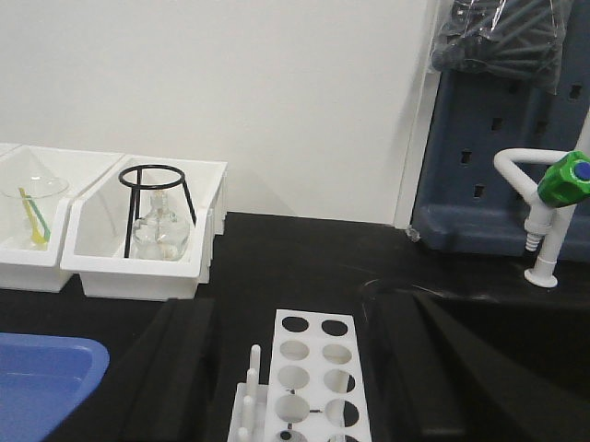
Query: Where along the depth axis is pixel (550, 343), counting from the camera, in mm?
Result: The depth is 620 mm.
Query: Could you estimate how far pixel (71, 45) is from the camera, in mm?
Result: About 695 mm from the camera.
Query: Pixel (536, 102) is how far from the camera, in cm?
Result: Somewhere near 68.4 cm.
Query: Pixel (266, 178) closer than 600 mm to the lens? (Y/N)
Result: N
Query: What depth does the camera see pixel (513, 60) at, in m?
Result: Roughly 0.607 m.
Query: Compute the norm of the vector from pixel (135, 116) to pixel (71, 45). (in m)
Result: Close to 0.135 m.
